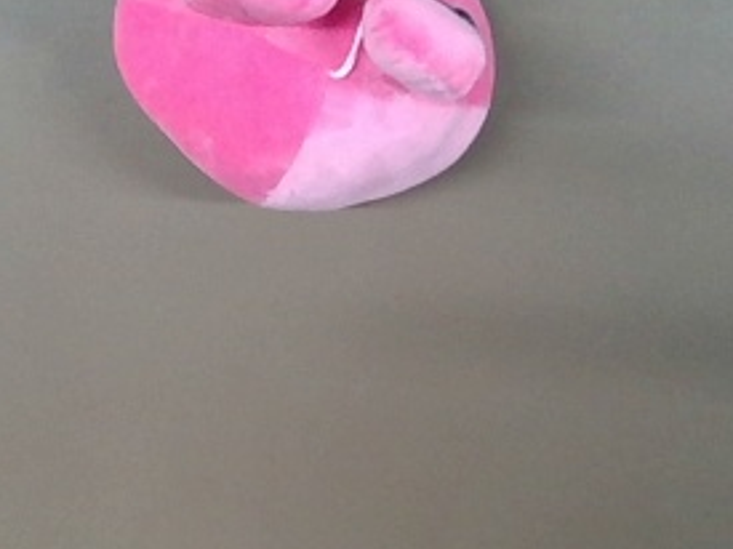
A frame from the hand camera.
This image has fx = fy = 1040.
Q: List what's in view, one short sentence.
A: A pink plush toy, partly cut off at the top, on a plain grey surface.
Q: How far is the spot at pixel (451, 411) from me, looking through this camera? A rough figure will do. Don't use digits.
A: Six hundred thirty-four millimetres
Q: How far from the camera would you say the spot at pixel (462, 70) is? A rough figure will do. Don't use digits.
A: Four hundred sixteen millimetres
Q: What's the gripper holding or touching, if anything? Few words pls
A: Nothing visible, no gripper in view
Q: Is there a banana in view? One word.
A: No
Q: Farther one, the spot at pixel (195, 355) or the pink toy at (305, 54)?
A: The spot at pixel (195, 355)
